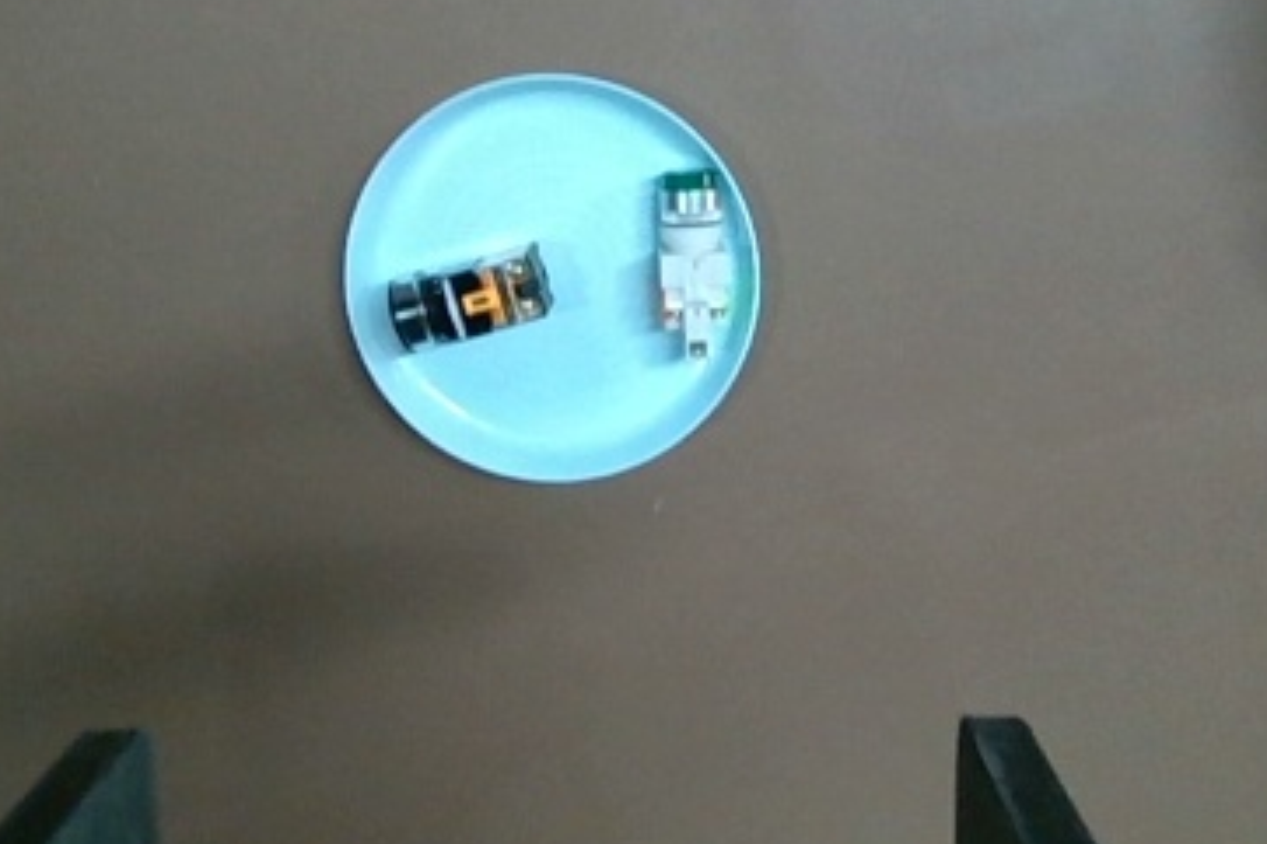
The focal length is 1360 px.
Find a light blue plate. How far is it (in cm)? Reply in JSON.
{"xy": [544, 155], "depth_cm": 60.8}
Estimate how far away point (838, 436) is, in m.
0.631
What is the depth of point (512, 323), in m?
0.600
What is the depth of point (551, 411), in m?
0.627
